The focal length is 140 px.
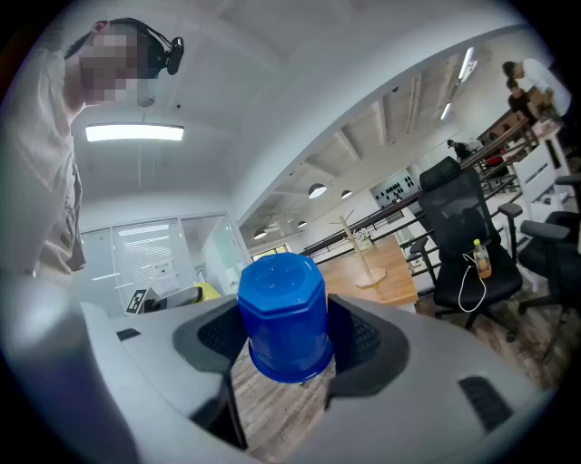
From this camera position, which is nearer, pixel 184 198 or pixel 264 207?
pixel 184 198

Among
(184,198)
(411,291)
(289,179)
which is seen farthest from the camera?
(289,179)

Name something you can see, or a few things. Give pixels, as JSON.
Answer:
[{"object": "blue cup", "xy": [282, 316]}]

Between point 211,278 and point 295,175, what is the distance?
453.2 cm

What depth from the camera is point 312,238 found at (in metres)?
8.813

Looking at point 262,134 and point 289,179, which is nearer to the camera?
point 262,134

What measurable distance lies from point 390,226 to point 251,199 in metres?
6.685

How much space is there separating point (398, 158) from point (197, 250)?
8.546 meters

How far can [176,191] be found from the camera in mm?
2179

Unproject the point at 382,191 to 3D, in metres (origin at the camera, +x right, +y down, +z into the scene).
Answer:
(5.188, -2.167, 6.907)

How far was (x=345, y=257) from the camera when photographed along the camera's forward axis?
131.5 centimetres

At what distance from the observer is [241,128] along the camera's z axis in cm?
226.4

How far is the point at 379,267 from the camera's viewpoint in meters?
0.668

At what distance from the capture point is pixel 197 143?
6.777ft

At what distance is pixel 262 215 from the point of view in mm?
6789

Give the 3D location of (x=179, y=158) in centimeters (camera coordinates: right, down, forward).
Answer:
(-225.6, -142.5, 209.2)

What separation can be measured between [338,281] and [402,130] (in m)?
7.378

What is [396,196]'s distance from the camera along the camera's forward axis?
651.7 centimetres
